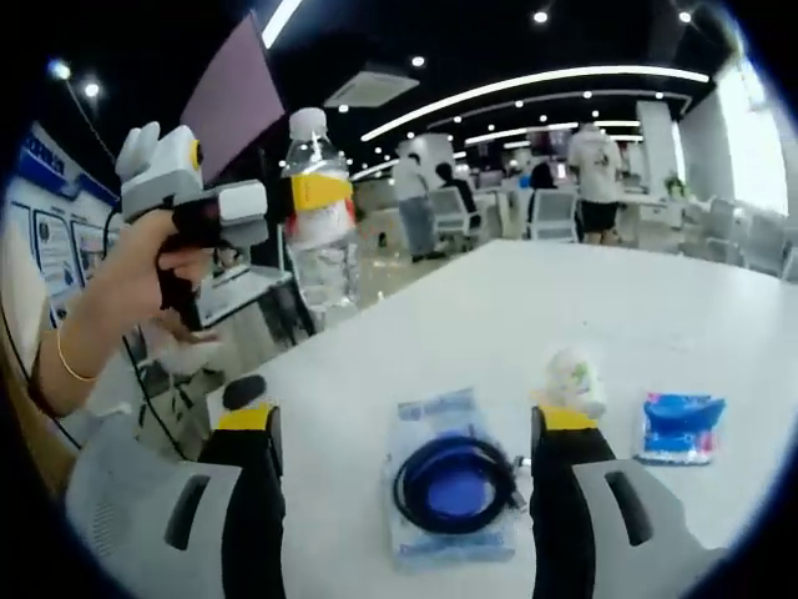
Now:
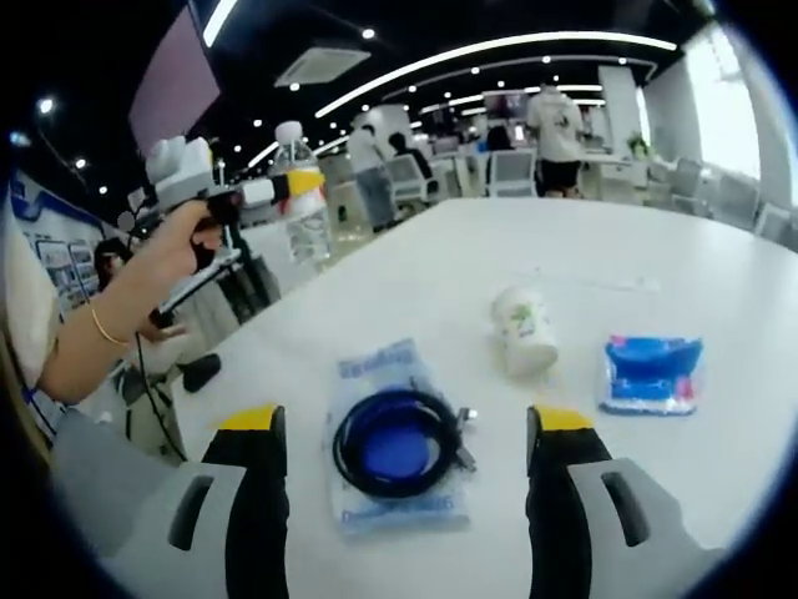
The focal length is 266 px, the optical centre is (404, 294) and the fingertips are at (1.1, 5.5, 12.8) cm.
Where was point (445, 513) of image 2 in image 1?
[496, 548]
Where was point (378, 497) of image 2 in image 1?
[435, 532]
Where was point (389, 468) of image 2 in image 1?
[449, 508]
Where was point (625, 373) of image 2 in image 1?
[657, 428]
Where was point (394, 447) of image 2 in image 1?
[454, 489]
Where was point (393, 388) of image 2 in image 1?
[453, 434]
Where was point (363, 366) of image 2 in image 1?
[423, 410]
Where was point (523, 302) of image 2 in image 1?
[580, 361]
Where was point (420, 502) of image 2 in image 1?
[474, 538]
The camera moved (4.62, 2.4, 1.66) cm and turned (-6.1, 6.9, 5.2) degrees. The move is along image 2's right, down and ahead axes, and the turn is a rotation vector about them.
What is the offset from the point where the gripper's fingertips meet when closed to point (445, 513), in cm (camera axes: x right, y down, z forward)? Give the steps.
Same point in image 1: (496, 548)
Lens distortion: too large to triangulate
Depth ≈ 14.4 cm
Right of the camera ≈ 3.0 cm
Down from the camera ≈ 16.1 cm
From the fingertips = (right, down, depth) − fingertips = (3.0, 16.1, 14.4) − (1.1, 5.5, 12.8) = (1.9, 10.6, 1.6) cm
Is that point where the fingertips would close? no
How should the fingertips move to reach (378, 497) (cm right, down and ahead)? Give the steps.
Same point in image 1: (435, 532)
Lens distortion: too large to triangulate
Depth ≈ 16.9 cm
Right of the camera ≈ -2.1 cm
Down from the camera ≈ 16.5 cm
From the fingertips = (right, down, depth) − fingertips = (-2.1, 16.5, 16.9) − (1.1, 5.5, 12.8) = (-3.2, 11.0, 4.1) cm
Is that point where the fingertips would close? no
